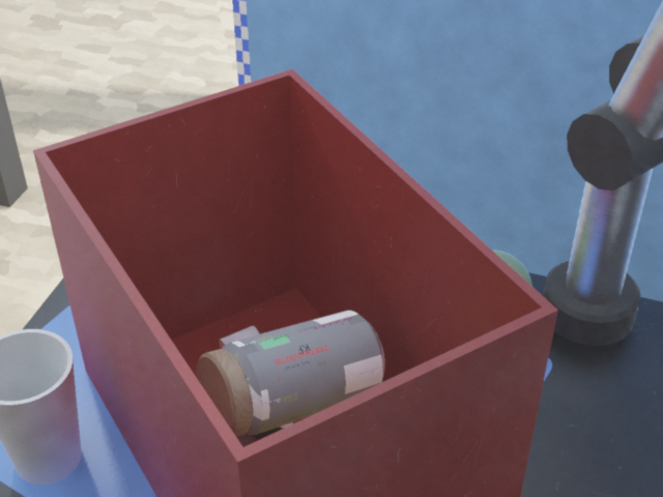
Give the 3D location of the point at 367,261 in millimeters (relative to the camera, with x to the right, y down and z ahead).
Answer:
(26, 10, 749)

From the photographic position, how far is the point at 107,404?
78.8cm

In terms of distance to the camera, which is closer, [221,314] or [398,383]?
[398,383]

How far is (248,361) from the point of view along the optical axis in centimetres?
66.3

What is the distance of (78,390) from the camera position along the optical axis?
31.97 inches

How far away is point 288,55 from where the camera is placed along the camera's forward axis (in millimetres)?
1246

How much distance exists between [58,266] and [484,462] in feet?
5.238

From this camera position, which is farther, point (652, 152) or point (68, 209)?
point (652, 152)

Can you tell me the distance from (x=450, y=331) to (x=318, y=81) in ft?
2.113

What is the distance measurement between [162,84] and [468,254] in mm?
2094

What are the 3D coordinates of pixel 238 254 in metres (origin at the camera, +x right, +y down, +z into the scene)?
(-0.076, 0.005, 0.834)

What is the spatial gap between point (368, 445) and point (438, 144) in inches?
29.85

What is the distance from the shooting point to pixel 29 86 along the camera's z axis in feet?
8.521

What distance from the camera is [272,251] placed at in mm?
854

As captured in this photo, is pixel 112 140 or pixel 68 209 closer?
pixel 68 209

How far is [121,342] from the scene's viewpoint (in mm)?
644

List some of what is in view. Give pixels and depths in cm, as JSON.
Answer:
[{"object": "cup", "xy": [44, 417], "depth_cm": 69.0}, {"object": "jar", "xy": [291, 372], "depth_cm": 67.0}]

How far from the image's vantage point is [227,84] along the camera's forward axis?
260.2cm
